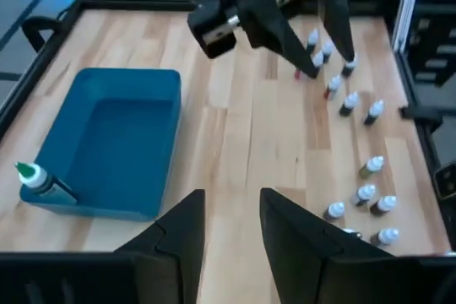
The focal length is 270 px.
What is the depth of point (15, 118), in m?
0.517
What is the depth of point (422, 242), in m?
0.364
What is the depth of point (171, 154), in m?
0.449
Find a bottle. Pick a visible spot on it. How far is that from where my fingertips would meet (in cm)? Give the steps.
Where the fingertips would meet: at (234, 202), depth ~ 11.0 cm
Bottle: at (43, 184), depth ~ 35.5 cm
Ahead = object depth - fingertip depth = 35.5 - 11.0 = 24.5 cm
Right of the fingertips ~ -22.7 cm
Down from the fingertips ~ 2.0 cm
Straight-line distance = sqrt(ahead**2 + right**2 + down**2) = sqrt(24.5**2 + (-22.7)**2 + 2.0**2) = 33.5 cm
